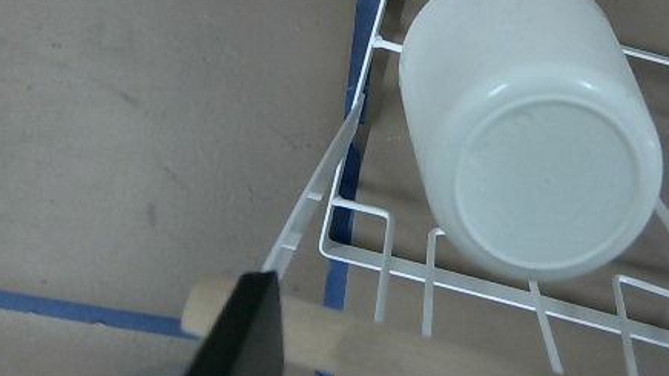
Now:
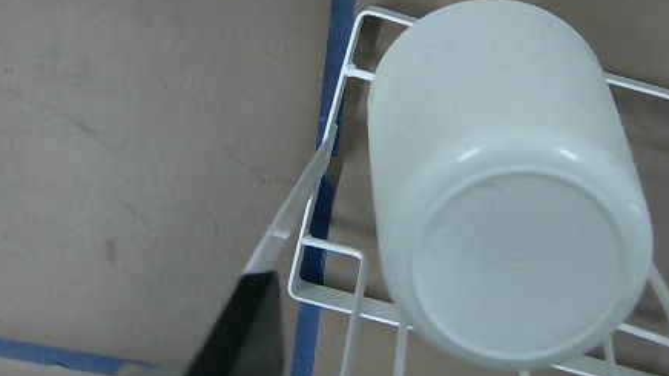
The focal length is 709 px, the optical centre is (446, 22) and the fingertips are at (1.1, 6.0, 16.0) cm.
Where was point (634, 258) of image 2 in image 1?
[646, 178]
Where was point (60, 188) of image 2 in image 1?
[104, 155]
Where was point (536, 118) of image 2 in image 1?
[559, 58]
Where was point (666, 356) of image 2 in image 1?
out of view
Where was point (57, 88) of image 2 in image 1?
[102, 61]
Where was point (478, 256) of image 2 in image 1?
[511, 178]
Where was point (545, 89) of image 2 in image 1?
[566, 37]
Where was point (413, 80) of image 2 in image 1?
[447, 33]
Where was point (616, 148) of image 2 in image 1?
[629, 83]
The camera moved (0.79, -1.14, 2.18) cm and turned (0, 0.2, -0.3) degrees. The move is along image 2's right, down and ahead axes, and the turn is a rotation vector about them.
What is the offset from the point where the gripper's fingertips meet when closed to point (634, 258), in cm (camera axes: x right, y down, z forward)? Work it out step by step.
In image 1: (646, 178)
Lens distortion: small
Without the rotation = (646, 178) rotated by (0, -0.2, 0.3) degrees = (643, 179)
Shift in y = 179 - 258 = -79 px
Pixels from centre = 179 - 22 = 157 px
Depth = (focal length × move down - pixels from centre × move ahead) / shift = (709 × (-1.14) - 157 × 2.18) / (-79) = (-808.26 - 342.26) / (-79) = -1150.52 / (-79) = 14.6 cm
Right of the camera = (x - centre x) × depth / focal length = (634 - 446) × 14.6 / 709 = 3.9 cm
Down from the camera = (y - centre y) × depth / focal length = (258 - 22) × 14.6 / 709 = 4.9 cm
Offset = (right, down, depth) - fingertips = (3.9, 4.9, 14.6) - (1.1, 6.0, 16.0) = (2.8, -1.1, -1.4) cm
Between the fingers? maybe
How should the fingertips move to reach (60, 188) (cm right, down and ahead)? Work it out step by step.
In image 1: (104, 155)
Lens distortion: small
Without the rotation = (104, 155) rotated by (0, -0.2, 0.3) degrees = (100, 153)
Shift in x = 100 - 60 = 40 px
Pixels from centre = 100 - 446 = -346 px
Depth = (focal length × move right - pixels from centre × move ahead) / shift = (709 × 0.79 - (-346) × 2.18) / 40 = (560.11 - (-754.28)) / 40 = 1314.39 / 40 = 32.9 cm
Right of the camera = (x - centre x) × depth / focal length = (60 - 446) × 32.9 / 709 = -17.9 cm
Down from the camera = (y - centre y) × depth / focal length = (188 - 22) × 32.9 / 709 = 7.7 cm
Offset = (right, down, depth) - fingertips = (-17.9, 7.7, 32.9) - (1.1, 6.0, 16.0) = (-19.0, 1.7, 16.9) cm
Between the fingers? no
